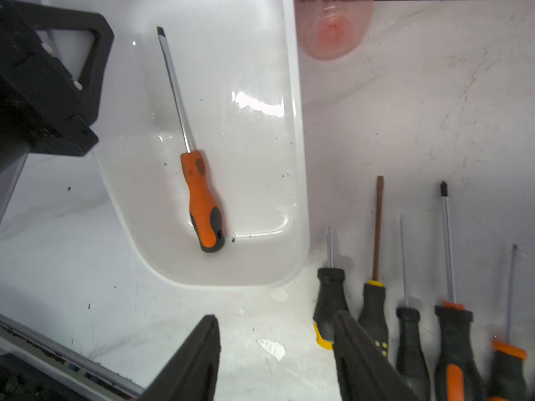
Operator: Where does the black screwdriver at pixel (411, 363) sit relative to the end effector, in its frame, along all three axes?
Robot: right: 0.107 m, down: 0.100 m, forward: 0.044 m
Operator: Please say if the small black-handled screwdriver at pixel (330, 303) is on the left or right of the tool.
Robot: right
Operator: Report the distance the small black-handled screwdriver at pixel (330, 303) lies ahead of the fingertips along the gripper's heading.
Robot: roughly 0.075 m
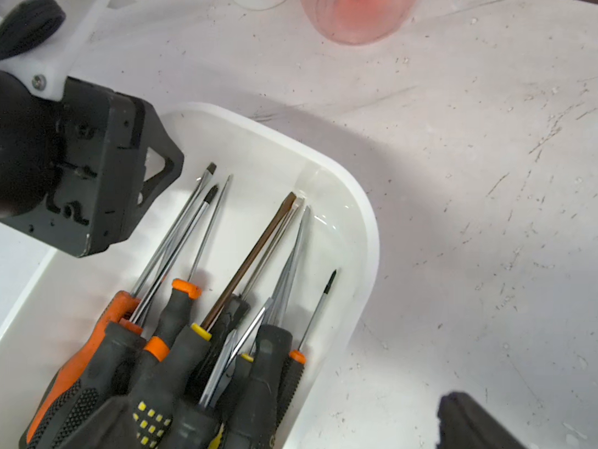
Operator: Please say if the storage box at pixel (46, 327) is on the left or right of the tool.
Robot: left
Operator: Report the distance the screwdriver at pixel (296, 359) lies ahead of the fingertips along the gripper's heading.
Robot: roughly 0.095 m
